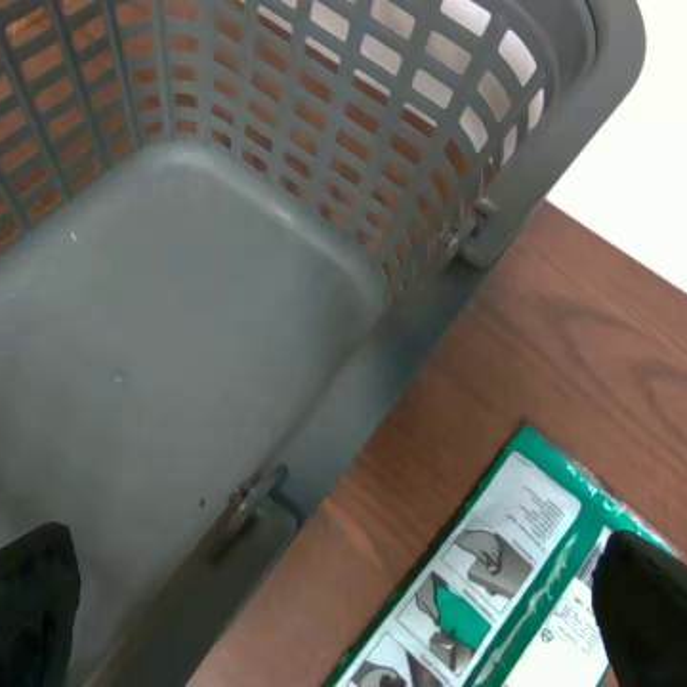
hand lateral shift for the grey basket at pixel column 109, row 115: Left: 16.3 centimetres.
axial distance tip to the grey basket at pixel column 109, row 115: 38.8 centimetres.
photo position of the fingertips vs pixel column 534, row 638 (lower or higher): Higher.
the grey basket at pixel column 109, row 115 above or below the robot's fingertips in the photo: Above.
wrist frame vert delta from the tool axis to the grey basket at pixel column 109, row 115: Up: 2.6 centimetres.
